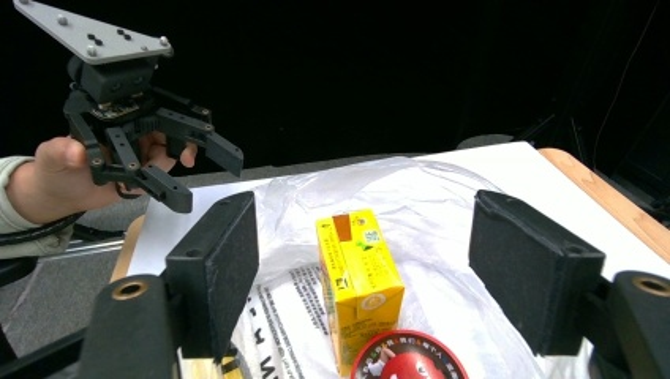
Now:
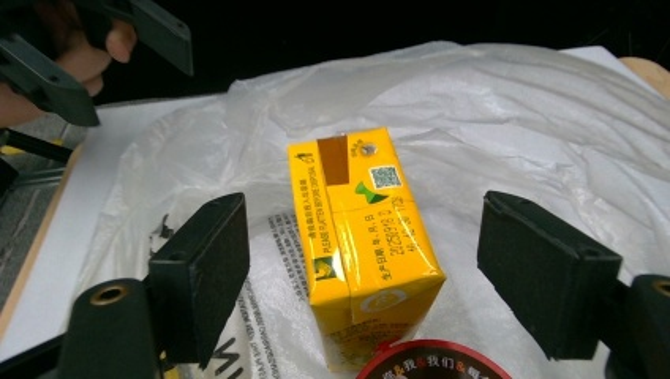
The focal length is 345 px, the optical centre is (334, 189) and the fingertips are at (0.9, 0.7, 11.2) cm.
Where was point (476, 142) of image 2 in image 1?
[430, 215]
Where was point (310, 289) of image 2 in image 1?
[334, 295]
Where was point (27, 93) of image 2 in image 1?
[157, 195]
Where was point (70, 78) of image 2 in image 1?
[183, 187]
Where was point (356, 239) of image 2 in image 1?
[357, 268]
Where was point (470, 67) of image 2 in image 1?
[419, 170]
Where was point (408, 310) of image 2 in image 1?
[387, 311]
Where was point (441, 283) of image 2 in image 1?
[403, 290]
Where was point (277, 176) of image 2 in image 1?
[300, 239]
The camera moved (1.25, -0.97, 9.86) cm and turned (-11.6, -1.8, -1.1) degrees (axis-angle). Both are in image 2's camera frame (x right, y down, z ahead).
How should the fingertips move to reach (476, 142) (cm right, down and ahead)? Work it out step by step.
Same point in image 1: (430, 215)
Lens distortion: small
Corrected for the turn = (430, 215) rotated by (11.6, 1.8, 1.1) degrees = (442, 147)
Shift in x = 442 − 476 = -34 px
Pixels from centre = 442 − 334 = 108 px
Depth = (focal length × move right − pixels from centre × move ahead) / shift = (345 × 1.25 − 108 × 9.86) / (-34) = (431.25 − 1064.88) / (-34) = -633.63 / (-34) = 18.6 cm
Right of the camera = (x − centre x) × depth / focal length = (476 − 334) × 18.6 / 345 = 7.7 cm
Down from the camera = (y − centre y) × depth / focal length = (142 − 189) × 18.6 / 345 = -2.5 cm
From the fingertips = (right, down, depth) − fingertips = (7.7, -2.5, 18.6) − (0.9, 0.7, 11.2) = (6.8, -3.2, 7.4) cm
Would the fingertips close on that exact spot? no
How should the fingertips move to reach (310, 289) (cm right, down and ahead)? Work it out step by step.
Same point in image 1: (334, 295)
Lens distortion: small
Corrected for the turn = (334, 295) rotated by (11.6, 1.8, 1.1) degrees = (343, 222)
Shift in y = 222 − 289 = -67 px
Pixels from centre = 222 − 189 = 33 px
Depth = (focal length × move down − pixels from centre × move ahead) / shift = (345 × (-0.97) − 33 × 9.86) / (-67) = (-334.65 − 325.38) / (-67) = -660.03 / (-67) = 9.9 cm
Right of the camera = (x − centre x) × depth / focal length = (310 − 334) × 9.9 / 345 = -0.7 cm
Down from the camera = (y − centre y) × depth / focal length = (289 − 189) × 9.9 / 345 = 2.9 cm
From the fingertips = (right, down, depth) − fingertips = (-0.7, 2.9, 9.9) − (0.9, 0.7, 11.2) = (-1.6, 2.2, -1.3) cm
Would the fingertips close on that exact spot? maybe
